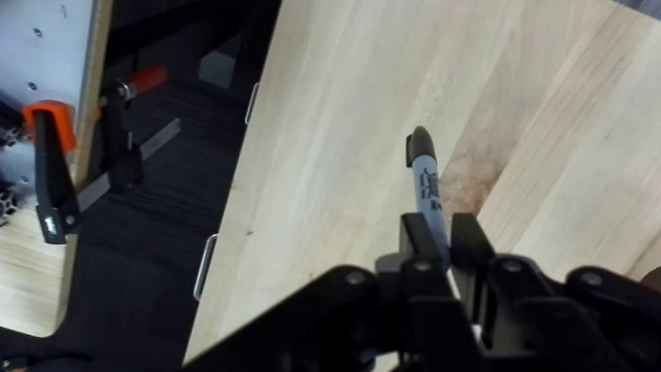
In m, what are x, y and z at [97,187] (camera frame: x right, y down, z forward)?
(-0.201, 0.002, 0.429)

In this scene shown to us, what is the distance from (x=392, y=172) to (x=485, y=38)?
0.385ft

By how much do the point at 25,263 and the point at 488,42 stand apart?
16.99 inches

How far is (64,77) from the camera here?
35.8 cm

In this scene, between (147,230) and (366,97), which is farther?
(147,230)

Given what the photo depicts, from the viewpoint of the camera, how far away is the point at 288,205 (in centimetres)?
39.8

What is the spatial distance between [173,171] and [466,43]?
112.7 centimetres

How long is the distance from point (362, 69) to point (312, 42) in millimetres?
40

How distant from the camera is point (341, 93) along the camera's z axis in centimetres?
35.5

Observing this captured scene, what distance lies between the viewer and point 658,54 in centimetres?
32.4

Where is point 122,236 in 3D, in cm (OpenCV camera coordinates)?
(-60.4, 14.6, 143.1)

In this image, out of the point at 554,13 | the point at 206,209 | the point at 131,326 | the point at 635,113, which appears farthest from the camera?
the point at 131,326

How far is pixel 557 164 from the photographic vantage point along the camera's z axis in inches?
14.29

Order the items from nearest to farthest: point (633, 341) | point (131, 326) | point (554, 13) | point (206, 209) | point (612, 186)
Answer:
1. point (633, 341)
2. point (554, 13)
3. point (612, 186)
4. point (206, 209)
5. point (131, 326)

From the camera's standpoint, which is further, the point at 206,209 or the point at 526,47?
the point at 206,209

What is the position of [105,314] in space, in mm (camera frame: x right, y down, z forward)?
(-712, 408, 1561)

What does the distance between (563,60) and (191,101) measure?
1.051 meters

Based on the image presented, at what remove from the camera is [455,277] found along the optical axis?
157 mm

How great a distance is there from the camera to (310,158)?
14.90 inches

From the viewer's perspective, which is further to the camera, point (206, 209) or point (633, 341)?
point (206, 209)

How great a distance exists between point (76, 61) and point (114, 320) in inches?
55.79

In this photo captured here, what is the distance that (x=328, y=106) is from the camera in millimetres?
360

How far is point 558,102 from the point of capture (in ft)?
1.126
